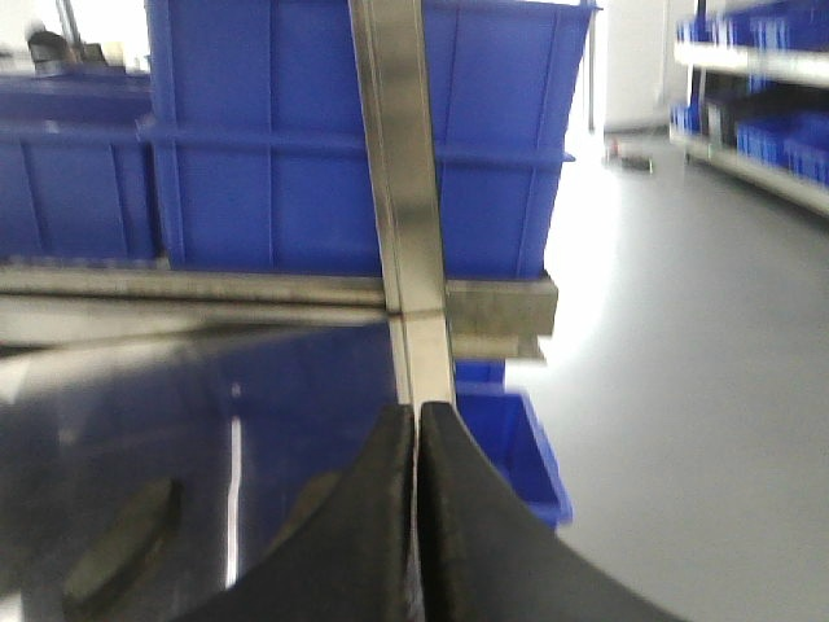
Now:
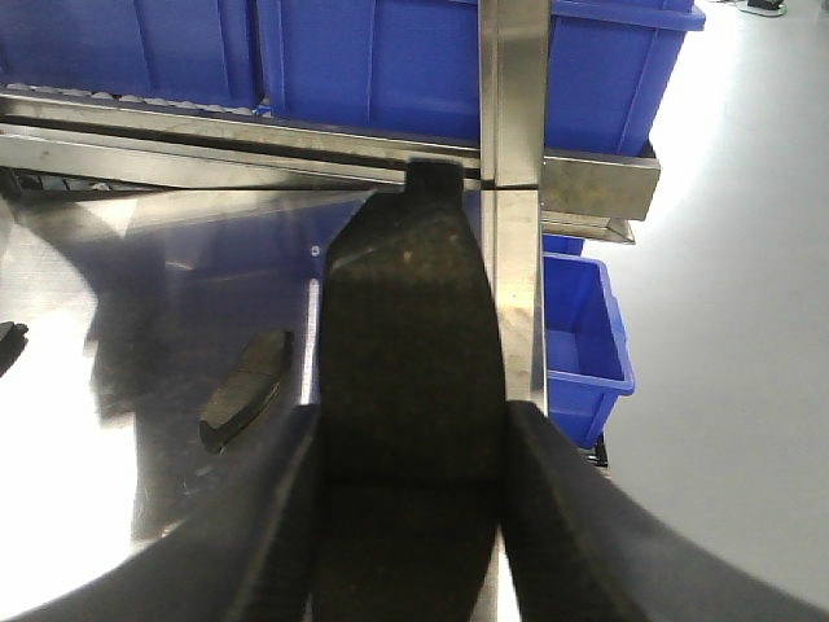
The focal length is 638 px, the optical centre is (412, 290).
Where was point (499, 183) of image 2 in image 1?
[405, 311]
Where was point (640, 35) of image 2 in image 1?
[519, 172]
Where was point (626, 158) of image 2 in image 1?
[525, 283]
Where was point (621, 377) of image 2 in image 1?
[557, 505]
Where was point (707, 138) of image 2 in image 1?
[606, 276]
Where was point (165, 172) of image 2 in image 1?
[51, 329]
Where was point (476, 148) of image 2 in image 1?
[379, 283]
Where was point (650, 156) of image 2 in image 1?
[547, 279]
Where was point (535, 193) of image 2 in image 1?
[442, 318]
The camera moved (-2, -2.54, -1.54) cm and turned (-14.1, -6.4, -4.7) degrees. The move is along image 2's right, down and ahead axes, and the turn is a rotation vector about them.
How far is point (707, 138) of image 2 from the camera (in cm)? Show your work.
Same point in image 1: (606, 276)
Lens distortion: small
Corrected for the turn = (606, 276) rotated by (14.1, 6.4, 4.7) degrees = (703, 131)
Disparity in y = 131 − 138 = -7 px, too small to triangulate
Estimated depth ≈ 271.8 cm
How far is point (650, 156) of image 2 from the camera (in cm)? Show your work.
Same point in image 1: (547, 279)
Lens distortion: small
Corrected for the turn = (547, 279) rotated by (14.1, 6.4, 4.7) degrees = (637, 130)
Disparity in y = 130 − 156 = -26 px
Pixels from centre = 130 − 290 = -160 px
Depth = (focal length × move down − pixels from centre × move ahead) ÷ disparity = (638 × (-2.54) − (-160) × (-1.54)) ÷ (-26) = (-1620.52 − 246.4) ÷ (-26) = -1866.92 ÷ (-26) = 71.8 cm
